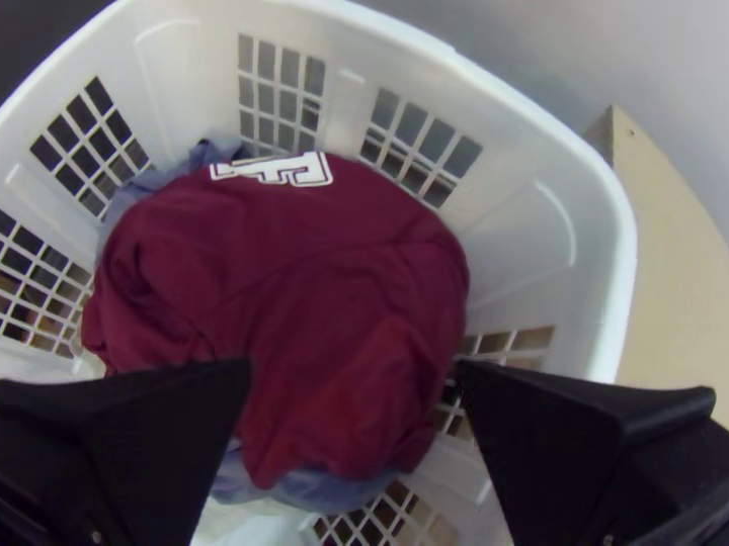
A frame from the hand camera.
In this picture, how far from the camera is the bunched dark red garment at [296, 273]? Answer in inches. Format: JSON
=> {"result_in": 8.7}
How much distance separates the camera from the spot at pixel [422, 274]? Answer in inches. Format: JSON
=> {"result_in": 9.2}
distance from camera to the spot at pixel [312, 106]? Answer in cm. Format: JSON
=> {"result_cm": 24.7}
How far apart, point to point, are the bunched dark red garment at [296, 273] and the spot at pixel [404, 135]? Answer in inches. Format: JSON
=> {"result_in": 4.8}
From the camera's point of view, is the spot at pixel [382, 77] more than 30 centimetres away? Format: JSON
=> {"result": false}
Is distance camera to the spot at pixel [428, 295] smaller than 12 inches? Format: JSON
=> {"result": true}
